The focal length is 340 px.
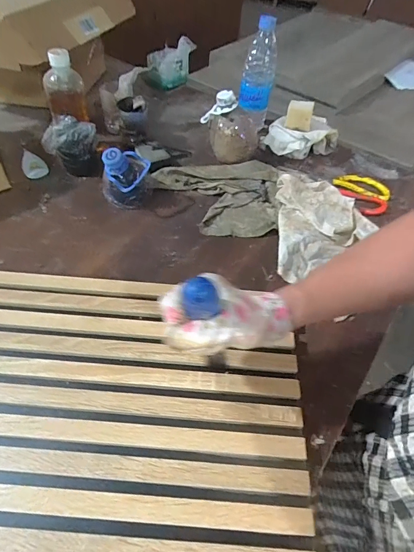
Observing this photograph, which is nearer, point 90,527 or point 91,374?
point 90,527

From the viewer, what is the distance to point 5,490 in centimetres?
31.5

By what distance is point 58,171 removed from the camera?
2.132 ft

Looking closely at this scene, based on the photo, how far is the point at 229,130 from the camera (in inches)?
25.02

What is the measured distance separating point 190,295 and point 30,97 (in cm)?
79.0

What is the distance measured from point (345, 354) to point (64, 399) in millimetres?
339

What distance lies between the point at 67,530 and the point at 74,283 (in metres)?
0.274

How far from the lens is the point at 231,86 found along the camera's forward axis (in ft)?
3.756

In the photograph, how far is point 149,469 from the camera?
0.332 meters

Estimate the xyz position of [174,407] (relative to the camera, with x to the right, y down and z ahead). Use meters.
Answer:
(-0.035, 0.142, 0.371)

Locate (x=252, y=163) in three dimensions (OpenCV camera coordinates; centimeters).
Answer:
(8.8, -21.9, 66.8)

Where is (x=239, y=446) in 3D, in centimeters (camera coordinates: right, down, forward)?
(3.3, 17.3, 35.0)

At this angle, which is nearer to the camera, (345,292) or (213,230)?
(345,292)

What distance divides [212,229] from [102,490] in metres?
0.392

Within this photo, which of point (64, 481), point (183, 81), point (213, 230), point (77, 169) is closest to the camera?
point (64, 481)

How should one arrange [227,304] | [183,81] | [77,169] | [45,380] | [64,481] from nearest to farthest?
1. [227,304]
2. [64,481]
3. [45,380]
4. [77,169]
5. [183,81]

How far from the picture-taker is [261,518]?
312 millimetres

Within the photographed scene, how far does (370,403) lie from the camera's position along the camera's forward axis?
451 mm

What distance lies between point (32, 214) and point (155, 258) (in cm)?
23.0

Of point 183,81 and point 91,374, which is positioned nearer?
point 91,374

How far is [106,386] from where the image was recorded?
1.264 feet

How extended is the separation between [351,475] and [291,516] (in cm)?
20.9

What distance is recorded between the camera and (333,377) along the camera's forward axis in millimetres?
423
